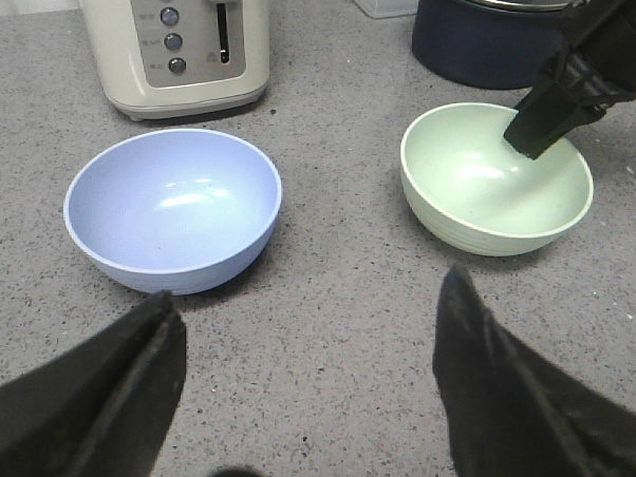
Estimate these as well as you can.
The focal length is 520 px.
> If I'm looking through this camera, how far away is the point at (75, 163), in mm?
431 mm
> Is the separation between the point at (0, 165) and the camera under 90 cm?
Yes
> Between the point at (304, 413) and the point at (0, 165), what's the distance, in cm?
32.3 cm
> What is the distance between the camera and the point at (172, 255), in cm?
36.0 cm
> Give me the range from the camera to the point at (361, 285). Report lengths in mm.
357 mm
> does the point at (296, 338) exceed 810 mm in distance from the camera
No
